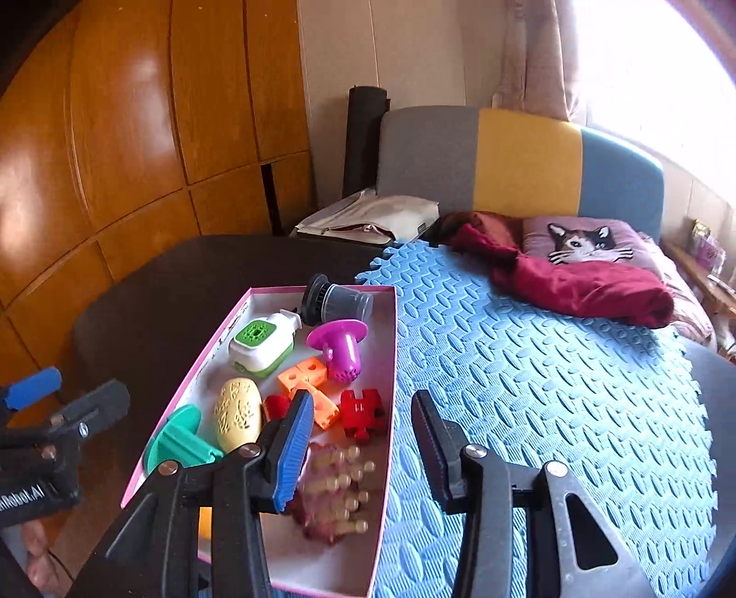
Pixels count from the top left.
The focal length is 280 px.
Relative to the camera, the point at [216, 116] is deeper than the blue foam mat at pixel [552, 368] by 516 millimetres.
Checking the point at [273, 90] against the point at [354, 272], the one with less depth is the point at [354, 272].
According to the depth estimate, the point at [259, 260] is 538 millimetres from the camera.
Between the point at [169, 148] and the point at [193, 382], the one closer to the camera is the point at [193, 382].
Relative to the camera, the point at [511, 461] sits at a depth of 177 millimetres.
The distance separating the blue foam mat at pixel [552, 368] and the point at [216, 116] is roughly 1230 millimetres.
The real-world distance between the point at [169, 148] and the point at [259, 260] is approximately 642 millimetres.
